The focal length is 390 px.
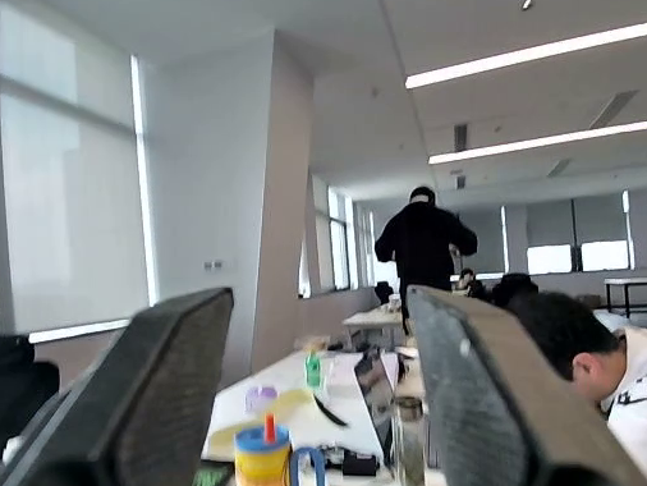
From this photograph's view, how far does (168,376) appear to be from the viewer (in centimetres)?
6.4

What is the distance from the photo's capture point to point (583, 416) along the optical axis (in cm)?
5.7

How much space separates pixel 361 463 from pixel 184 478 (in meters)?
0.896

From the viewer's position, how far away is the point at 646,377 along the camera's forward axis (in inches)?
27.29

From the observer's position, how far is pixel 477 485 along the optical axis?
6.6 centimetres

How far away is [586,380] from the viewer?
739 millimetres

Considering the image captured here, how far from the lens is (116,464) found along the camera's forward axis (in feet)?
0.165

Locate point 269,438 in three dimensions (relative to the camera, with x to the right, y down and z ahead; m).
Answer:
(-0.080, 0.287, 0.541)

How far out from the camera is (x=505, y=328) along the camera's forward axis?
0.072 m

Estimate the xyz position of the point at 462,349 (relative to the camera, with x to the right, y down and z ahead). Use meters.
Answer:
(0.026, 0.020, 0.071)

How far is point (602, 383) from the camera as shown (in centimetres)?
73.8

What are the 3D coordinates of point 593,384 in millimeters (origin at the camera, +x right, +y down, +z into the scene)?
(517, 272, 738)

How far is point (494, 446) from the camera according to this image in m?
0.062
